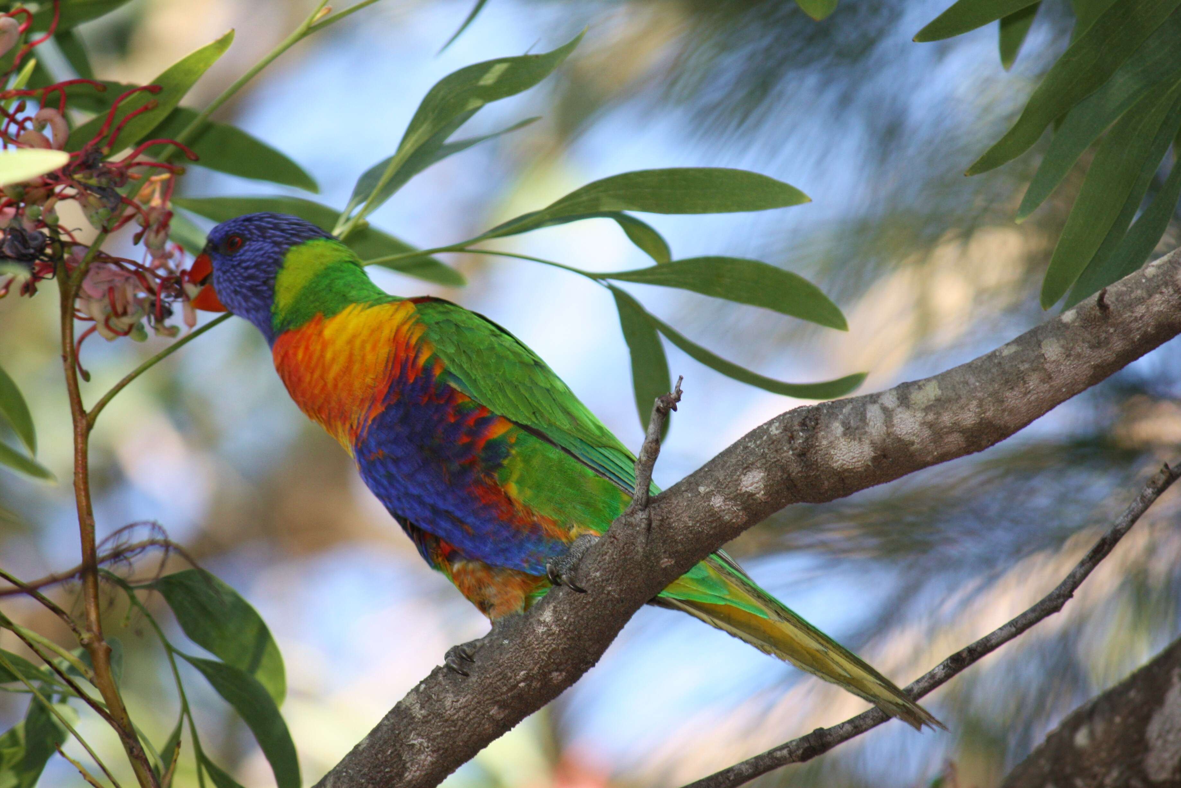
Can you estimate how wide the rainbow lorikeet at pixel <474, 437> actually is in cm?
6.8 centimeters
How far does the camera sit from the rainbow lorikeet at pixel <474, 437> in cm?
39.7 centimeters
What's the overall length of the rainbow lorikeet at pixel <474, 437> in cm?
27.0 centimeters
